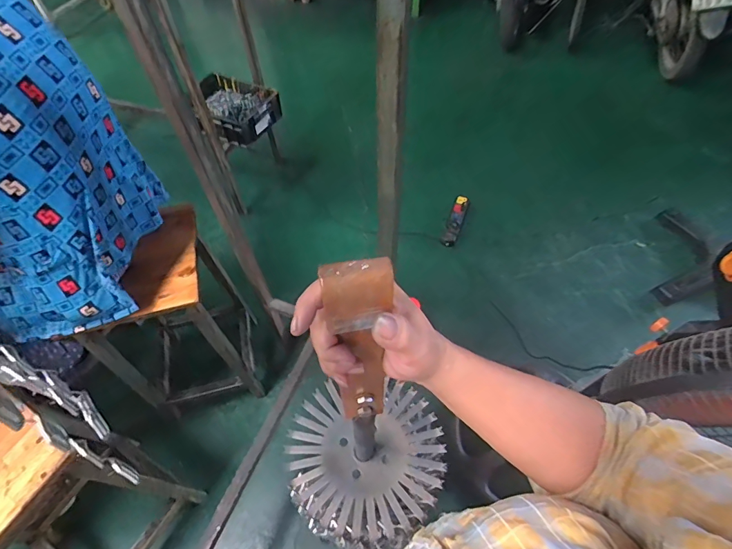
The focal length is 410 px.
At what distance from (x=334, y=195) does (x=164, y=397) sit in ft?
3.26

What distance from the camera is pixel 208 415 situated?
1.32 m

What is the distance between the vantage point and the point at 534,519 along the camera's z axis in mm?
284

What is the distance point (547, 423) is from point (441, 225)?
1.42 metres

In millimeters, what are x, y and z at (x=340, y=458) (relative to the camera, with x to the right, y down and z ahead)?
(-34, 248, 549)

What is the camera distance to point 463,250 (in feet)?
5.54

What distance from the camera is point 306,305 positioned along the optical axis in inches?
10.00

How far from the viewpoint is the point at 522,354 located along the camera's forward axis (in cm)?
136.3

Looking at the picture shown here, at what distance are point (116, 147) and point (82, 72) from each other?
14.5cm

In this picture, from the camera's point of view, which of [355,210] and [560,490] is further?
[355,210]

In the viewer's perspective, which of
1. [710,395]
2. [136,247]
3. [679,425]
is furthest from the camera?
[136,247]

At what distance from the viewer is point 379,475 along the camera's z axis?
21.13 inches

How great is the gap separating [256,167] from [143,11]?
1577 millimetres

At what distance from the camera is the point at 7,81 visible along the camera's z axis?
0.56 m

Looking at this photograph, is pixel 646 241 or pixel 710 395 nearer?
pixel 710 395

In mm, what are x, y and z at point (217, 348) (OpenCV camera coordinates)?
(-394, 198, 1090)

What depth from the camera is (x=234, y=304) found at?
1.39 m

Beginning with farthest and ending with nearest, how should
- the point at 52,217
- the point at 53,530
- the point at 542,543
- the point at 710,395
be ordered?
the point at 53,530 > the point at 52,217 > the point at 710,395 > the point at 542,543

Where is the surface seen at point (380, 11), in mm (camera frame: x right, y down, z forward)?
(15, -268, 417)

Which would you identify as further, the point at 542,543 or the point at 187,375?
the point at 187,375

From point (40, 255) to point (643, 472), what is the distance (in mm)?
882

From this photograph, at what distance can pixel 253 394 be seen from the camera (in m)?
1.32

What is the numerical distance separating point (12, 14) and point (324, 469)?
2.630ft
